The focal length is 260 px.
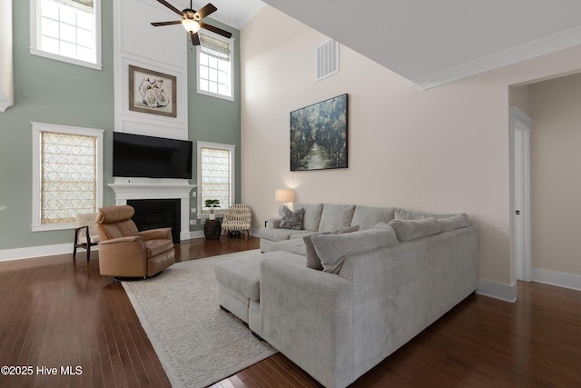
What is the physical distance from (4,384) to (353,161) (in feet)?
15.2

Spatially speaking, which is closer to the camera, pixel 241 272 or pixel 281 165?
pixel 241 272

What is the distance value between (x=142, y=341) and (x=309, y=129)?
14.8 feet

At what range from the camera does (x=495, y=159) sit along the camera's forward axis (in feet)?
10.0

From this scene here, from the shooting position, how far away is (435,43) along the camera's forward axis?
257cm

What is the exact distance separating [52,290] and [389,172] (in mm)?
4924

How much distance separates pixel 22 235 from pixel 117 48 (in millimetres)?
4243

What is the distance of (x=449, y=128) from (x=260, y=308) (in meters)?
3.25

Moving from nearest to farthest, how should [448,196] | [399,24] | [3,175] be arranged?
[399,24] < [448,196] < [3,175]

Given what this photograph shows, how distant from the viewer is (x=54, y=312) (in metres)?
2.68

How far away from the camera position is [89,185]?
17.8 feet

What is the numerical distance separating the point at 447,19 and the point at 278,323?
110 inches

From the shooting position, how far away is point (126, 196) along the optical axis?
18.9 feet

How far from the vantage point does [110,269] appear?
11.6 feet

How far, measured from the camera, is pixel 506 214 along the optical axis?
2.99m

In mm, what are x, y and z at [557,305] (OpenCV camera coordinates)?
(2892, 1208, 2814)

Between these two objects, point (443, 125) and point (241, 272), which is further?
point (443, 125)

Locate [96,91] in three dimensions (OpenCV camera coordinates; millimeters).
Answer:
(-4115, -2178, 5523)

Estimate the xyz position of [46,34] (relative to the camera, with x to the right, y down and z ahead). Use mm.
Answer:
(-4805, -3132, 5129)

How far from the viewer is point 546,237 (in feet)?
11.6

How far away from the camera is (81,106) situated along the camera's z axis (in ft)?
17.5

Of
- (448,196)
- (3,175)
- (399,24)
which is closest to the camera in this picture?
(399,24)

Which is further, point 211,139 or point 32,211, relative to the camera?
point 211,139
